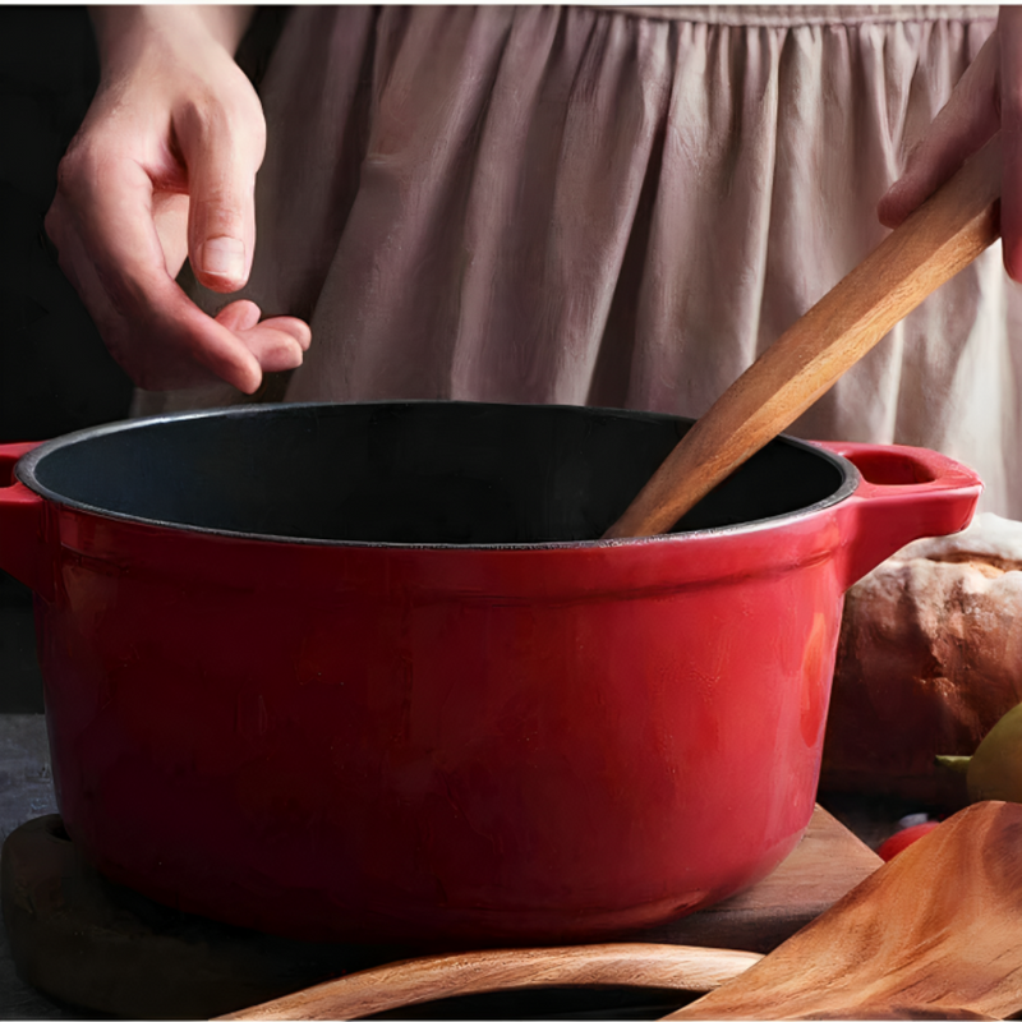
From where this photo was taken, how far away is the red pot handle @ column 901, row 501 in cm?
51.5 centimetres
